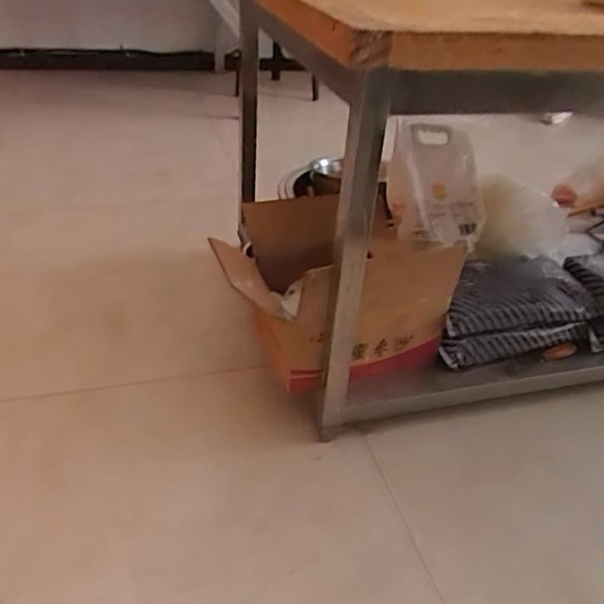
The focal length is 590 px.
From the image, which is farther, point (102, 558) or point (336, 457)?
point (336, 457)

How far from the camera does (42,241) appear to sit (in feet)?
5.233

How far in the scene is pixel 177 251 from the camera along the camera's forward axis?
159.9cm

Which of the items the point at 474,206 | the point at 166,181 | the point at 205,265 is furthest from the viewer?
the point at 166,181

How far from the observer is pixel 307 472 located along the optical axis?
0.904 m

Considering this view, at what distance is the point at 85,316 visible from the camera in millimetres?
1511

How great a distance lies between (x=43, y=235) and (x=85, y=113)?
0.528 m

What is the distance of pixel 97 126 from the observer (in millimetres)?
1891

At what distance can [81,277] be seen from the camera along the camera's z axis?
5.147 feet

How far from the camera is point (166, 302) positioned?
1.508m

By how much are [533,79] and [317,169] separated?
0.614 metres

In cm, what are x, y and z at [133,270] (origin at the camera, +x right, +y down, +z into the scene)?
(-44.9, -8.4, 158.0)

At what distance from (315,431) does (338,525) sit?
176mm

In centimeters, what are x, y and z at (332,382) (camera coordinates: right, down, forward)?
(4.7, 12.2, 89.6)

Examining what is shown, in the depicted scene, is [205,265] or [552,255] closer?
[552,255]

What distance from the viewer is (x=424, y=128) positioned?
3.694 ft

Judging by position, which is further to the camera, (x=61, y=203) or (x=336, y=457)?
(x=61, y=203)

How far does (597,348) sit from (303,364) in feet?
1.654

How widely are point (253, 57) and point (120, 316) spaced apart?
708mm

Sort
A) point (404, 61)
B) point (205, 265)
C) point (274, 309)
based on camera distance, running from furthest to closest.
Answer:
point (205, 265) > point (274, 309) > point (404, 61)

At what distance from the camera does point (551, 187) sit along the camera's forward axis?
1.523 metres

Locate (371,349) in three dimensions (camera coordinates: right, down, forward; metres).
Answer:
(0.114, 0.077, 0.967)

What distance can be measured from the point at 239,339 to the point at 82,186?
744mm
